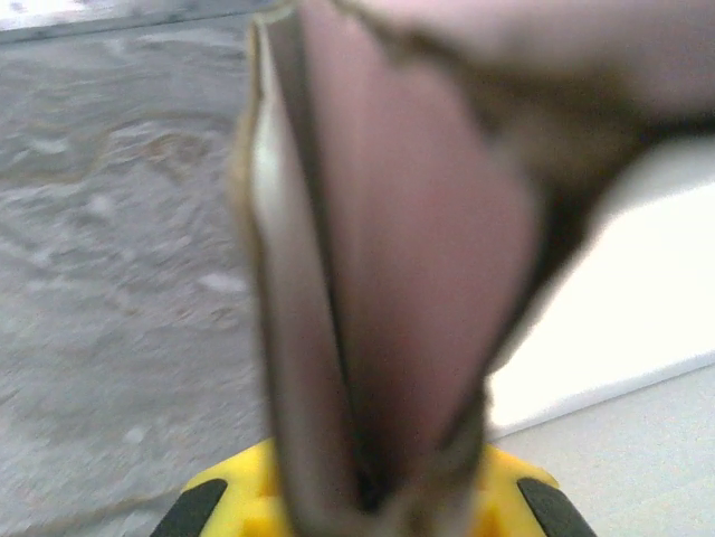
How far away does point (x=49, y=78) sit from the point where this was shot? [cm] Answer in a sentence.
Measured from the camera, point (x=49, y=78) is 36.2cm away.
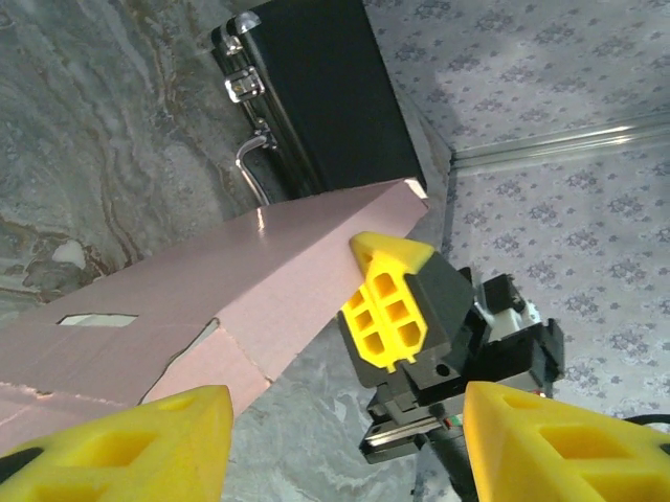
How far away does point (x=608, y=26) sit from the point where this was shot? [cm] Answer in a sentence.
Measured from the camera, point (x=608, y=26) is 54.1cm away.
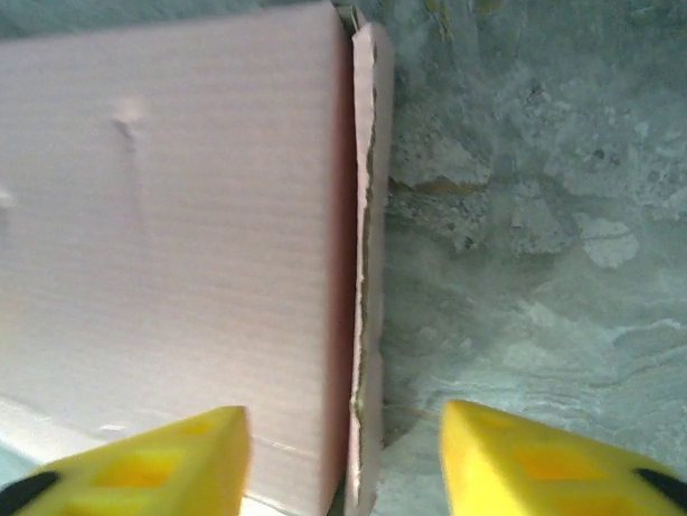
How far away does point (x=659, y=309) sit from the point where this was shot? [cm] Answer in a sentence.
Measured from the camera, point (x=659, y=309) is 10.9cm away.
